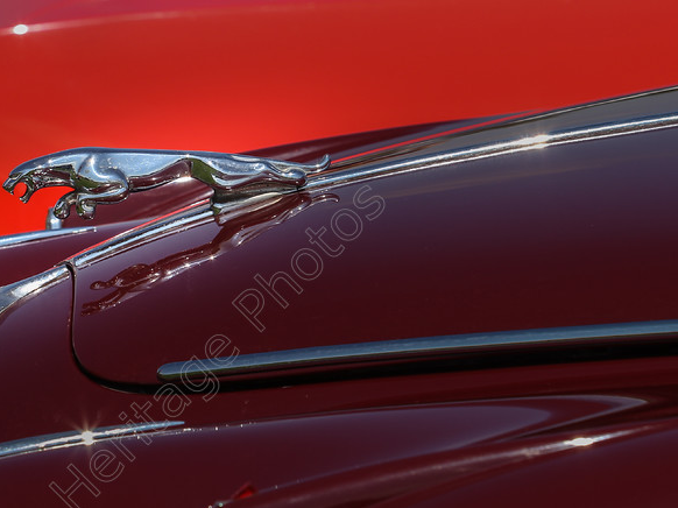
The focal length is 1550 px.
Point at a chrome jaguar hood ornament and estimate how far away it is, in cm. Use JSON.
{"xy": [149, 174], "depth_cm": 92.1}
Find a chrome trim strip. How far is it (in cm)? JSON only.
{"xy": [62, 439], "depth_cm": 80.0}
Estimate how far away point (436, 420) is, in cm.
77.8
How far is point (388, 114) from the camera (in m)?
1.12
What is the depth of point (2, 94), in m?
1.17
